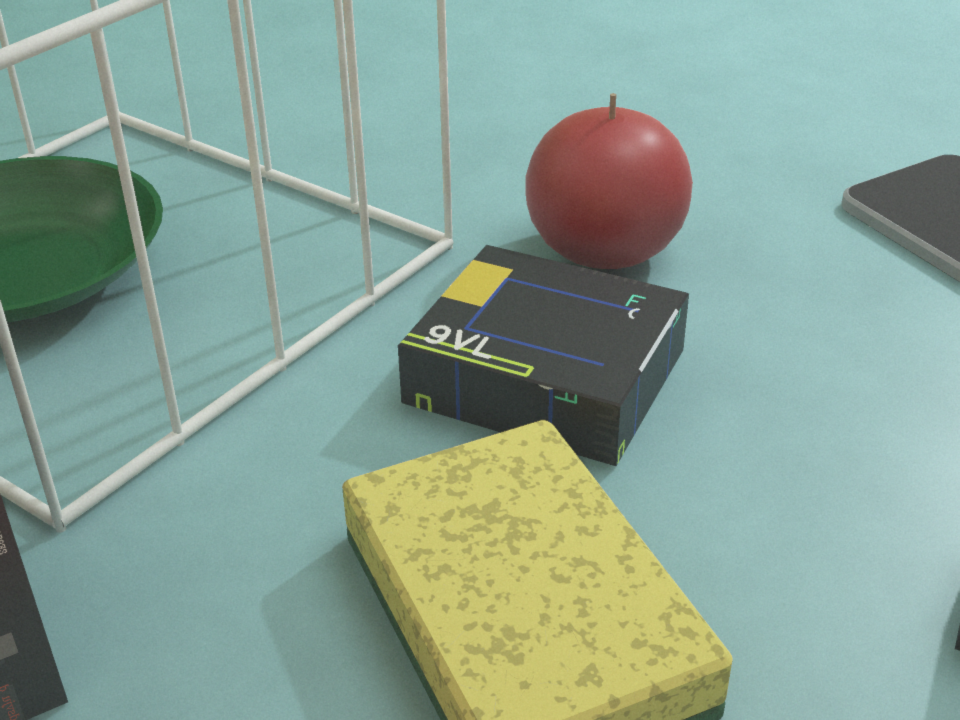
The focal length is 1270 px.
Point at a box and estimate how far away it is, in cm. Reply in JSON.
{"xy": [545, 350], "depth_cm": 44.2}
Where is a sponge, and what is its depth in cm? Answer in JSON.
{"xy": [529, 588], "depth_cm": 35.7}
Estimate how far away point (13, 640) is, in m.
0.336
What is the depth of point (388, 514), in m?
0.381
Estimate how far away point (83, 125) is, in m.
0.648
